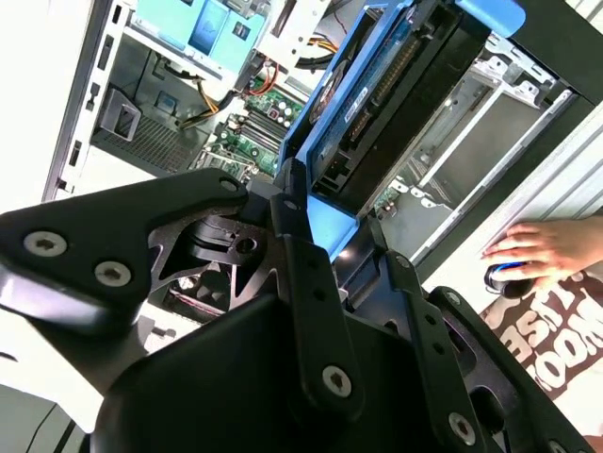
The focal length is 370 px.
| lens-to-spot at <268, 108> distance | 44.7 cm |
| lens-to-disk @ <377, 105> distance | 13.2 cm |
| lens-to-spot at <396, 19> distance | 13.3 cm |
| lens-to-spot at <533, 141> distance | 30.6 cm |
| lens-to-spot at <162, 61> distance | 42.3 cm |
